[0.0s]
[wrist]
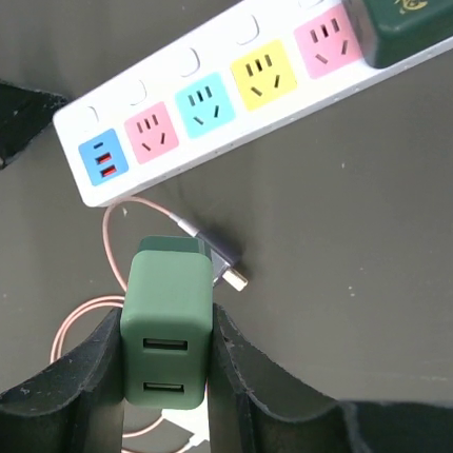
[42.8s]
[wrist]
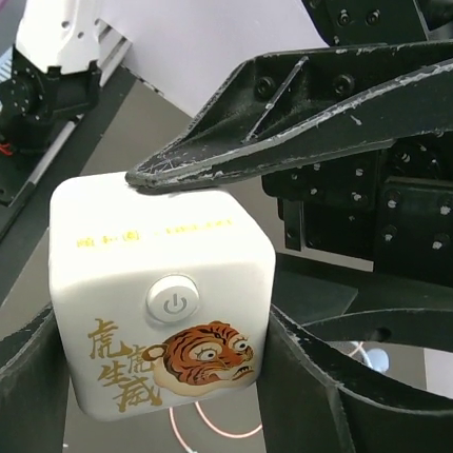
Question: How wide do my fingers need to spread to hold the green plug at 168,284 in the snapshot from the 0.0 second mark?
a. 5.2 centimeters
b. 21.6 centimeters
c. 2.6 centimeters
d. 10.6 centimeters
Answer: c.

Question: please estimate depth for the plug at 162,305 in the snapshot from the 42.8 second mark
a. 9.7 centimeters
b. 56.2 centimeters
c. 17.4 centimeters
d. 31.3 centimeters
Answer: a.

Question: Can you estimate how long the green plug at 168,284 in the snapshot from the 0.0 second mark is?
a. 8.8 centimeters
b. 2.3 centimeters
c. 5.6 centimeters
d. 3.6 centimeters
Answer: c.

